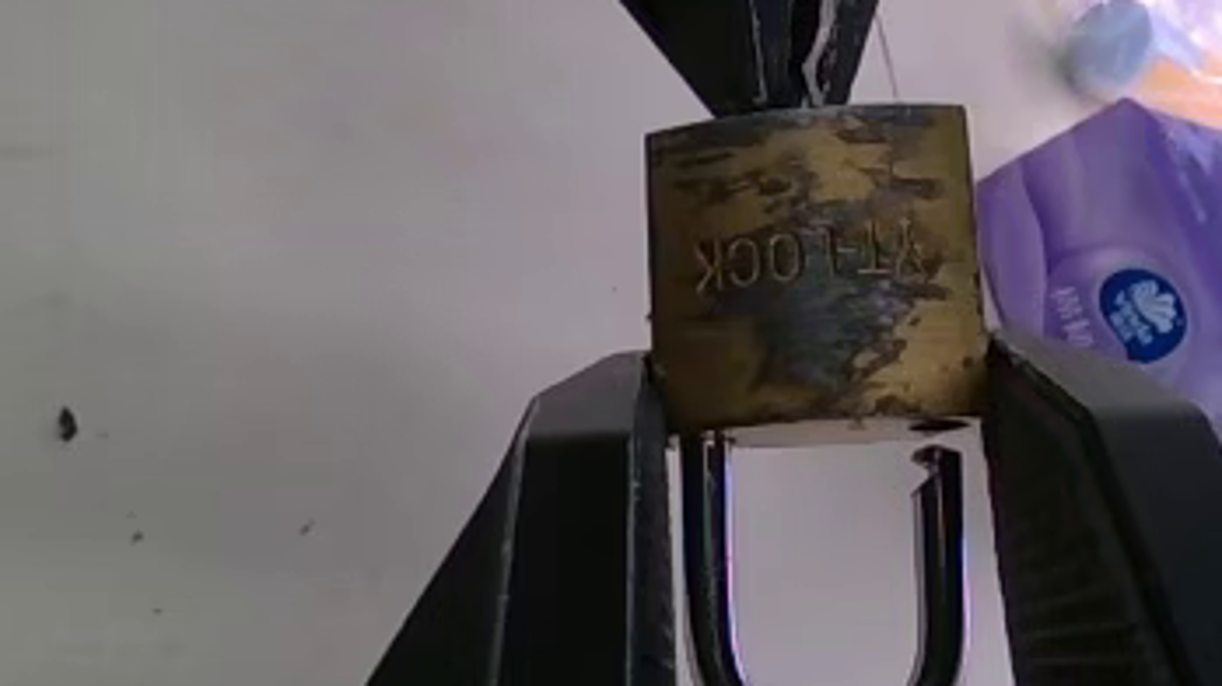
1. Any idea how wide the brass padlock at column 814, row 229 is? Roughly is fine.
2 cm
